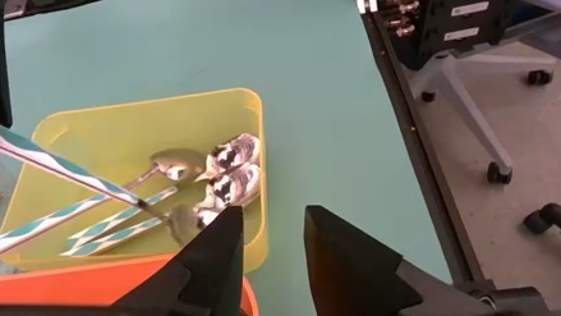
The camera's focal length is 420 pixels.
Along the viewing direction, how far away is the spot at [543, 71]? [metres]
1.316 m

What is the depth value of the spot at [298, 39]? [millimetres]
415 mm

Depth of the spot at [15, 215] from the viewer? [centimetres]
26.5 cm

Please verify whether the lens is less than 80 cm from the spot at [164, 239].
yes

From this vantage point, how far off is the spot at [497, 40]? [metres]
0.613 m

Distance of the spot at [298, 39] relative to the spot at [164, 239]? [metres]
0.234 m

